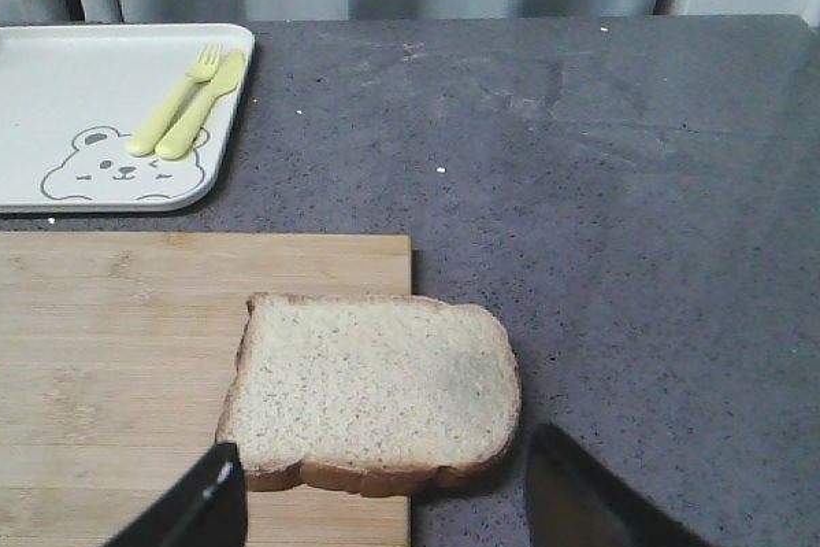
[request] After mirroring the image left-to-right, would the dark brown crust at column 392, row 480 sit to the right or left of the yellow cutlery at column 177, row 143?
[reply] Left.
[request] In a nearest-first ordering of the yellow cutlery and the dark brown crust by distance from the camera, would placing the dark brown crust second be correct or wrong?
[reply] Wrong.
[request] Leaving out the nearer of the yellow cutlery and the dark brown crust to the camera, is the yellow cutlery the one left?
[reply] Yes.
[request] Seen through the back of a slide of this image, which side holds the yellow cutlery, right or left?
[reply] Right.
[request] Zoomed in at the bottom of this image and scrolling up, which of the dark brown crust or the yellow cutlery comes into view first?
[reply] The dark brown crust.
